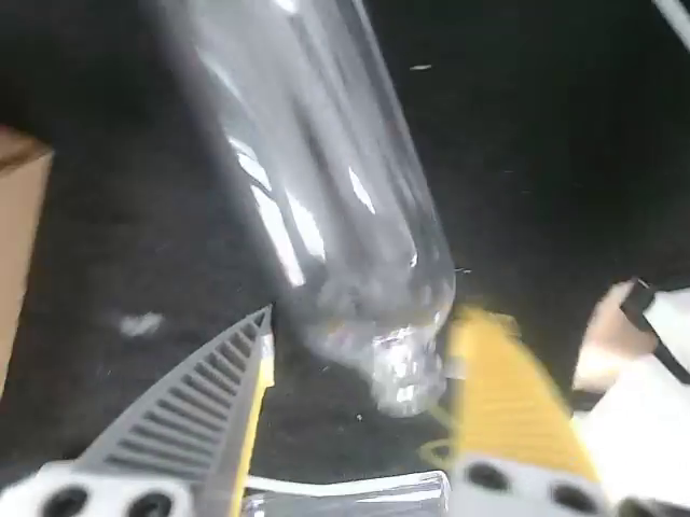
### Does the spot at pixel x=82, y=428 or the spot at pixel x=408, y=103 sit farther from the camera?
the spot at pixel x=82, y=428

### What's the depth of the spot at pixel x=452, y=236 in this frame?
about 162 mm

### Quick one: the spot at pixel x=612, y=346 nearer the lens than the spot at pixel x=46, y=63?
no

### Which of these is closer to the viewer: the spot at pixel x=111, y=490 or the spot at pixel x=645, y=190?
the spot at pixel x=111, y=490

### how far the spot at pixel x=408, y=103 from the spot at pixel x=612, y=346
about 113 mm

